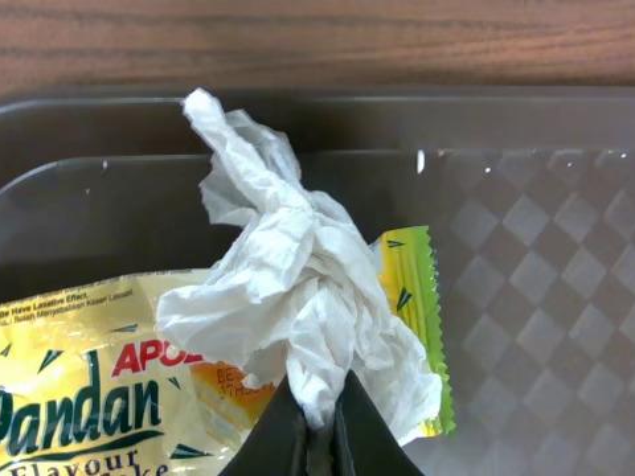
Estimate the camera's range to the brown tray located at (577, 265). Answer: 0.134 meters, roughly.
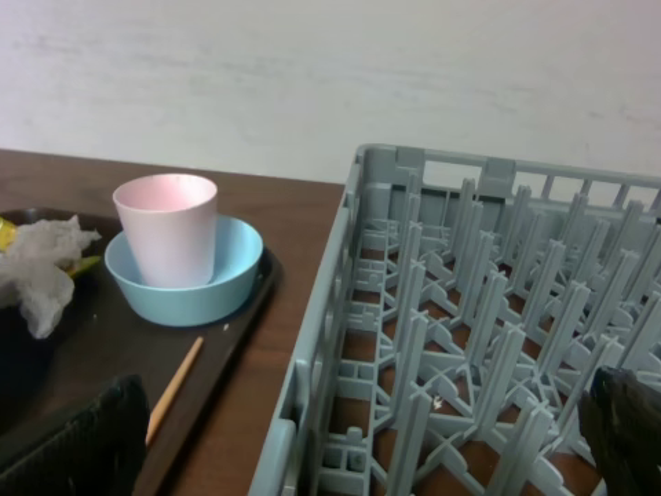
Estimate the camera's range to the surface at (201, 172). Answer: 0.617 meters, roughly.
